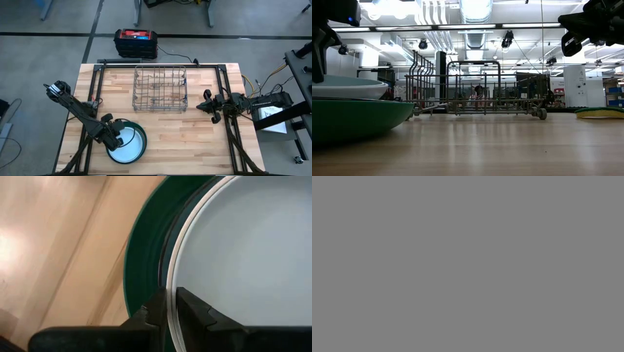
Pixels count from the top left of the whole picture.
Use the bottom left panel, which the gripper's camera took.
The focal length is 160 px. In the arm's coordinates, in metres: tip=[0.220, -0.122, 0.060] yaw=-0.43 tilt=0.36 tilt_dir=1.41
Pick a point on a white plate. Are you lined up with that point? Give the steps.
White plate: at (243, 249)
Spot straight below the gripper: (172, 282)
Offset right in the picture ≈ 0.059 m
Offset up in the picture ≈ 0.032 m
Picture right, in the arm's axes = (cos(yaw), sin(yaw)) = (cos(-0.43), sin(-0.43)) = (0.909, -0.417)
Picture up, in the arm's axes = (-sin(yaw), cos(yaw)) = (0.417, 0.909)
Move = offset right × picture right + offset up × picture up = 0.059 × (0.909, -0.417) + 0.032 × (0.417, 0.909) = (0.067, 0.004) m
New position = tip + move = (0.220, -0.122) + (0.067, 0.004) = (0.287, -0.118) m
Length of the move = √(0.067² + 0.004²) = 0.067 m
Lined up (within 0.02 m)? 0.067 ≥ 0.02, so no
